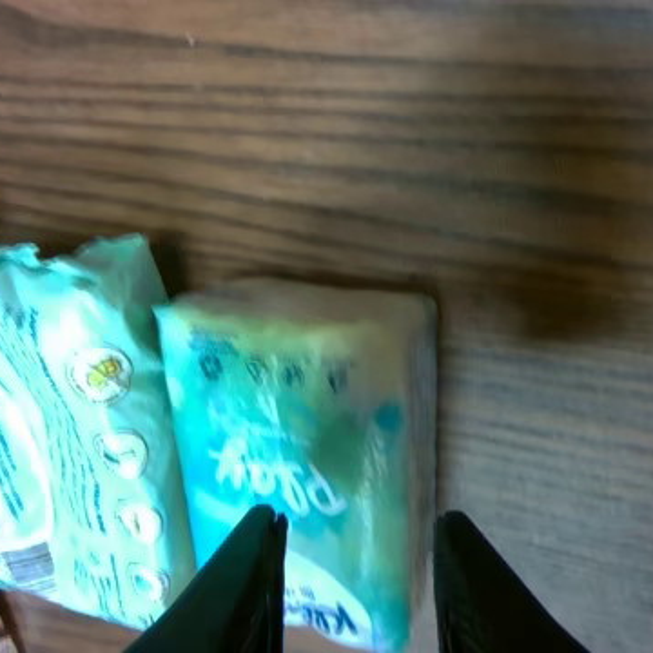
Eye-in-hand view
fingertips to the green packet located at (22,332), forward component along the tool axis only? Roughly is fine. About 0.03 meters
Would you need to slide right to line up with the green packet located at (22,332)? No
